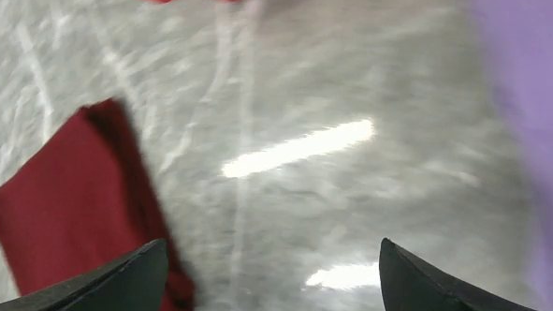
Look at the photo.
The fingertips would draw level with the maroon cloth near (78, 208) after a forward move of 136 mm.
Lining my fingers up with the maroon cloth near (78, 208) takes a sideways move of 192 mm left.
